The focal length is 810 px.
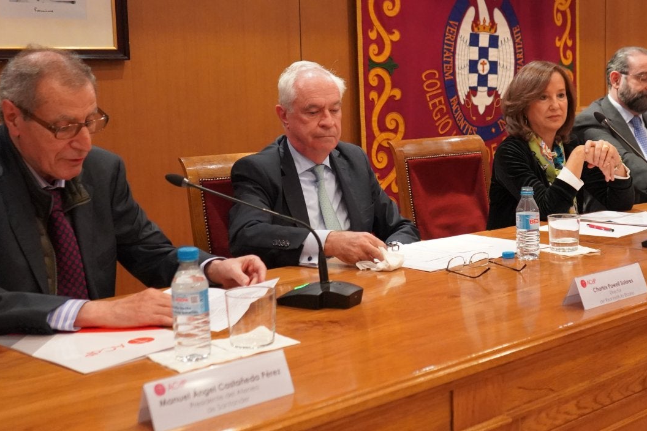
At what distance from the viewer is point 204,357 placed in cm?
123

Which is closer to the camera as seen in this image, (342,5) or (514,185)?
(514,185)

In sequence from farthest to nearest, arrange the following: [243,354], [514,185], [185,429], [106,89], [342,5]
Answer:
[342,5]
[106,89]
[514,185]
[243,354]
[185,429]

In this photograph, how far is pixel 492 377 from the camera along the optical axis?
122 centimetres

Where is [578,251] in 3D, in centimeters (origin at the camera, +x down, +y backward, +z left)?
(9, -195, -63)

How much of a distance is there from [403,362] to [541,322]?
31 centimetres

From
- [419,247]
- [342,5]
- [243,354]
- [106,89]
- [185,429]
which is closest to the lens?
[185,429]

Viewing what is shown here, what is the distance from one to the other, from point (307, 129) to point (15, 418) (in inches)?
54.7

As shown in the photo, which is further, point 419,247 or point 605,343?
point 419,247

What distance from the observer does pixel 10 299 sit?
146 cm

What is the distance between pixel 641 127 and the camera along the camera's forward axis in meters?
3.37

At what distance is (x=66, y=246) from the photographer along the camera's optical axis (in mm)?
1809

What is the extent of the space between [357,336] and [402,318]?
0.41 ft

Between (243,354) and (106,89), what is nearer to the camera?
(243,354)

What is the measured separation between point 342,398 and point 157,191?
272cm

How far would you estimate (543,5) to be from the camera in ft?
15.6

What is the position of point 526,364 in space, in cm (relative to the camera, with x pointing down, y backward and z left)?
(24, -127, -32)

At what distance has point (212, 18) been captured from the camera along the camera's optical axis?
12.1 ft

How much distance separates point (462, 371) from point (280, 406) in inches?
11.1

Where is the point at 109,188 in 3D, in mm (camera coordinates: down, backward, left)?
(-64, -1946, 498)

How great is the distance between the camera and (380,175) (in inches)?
167

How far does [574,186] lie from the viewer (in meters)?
2.46

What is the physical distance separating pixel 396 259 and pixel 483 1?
3.07 meters
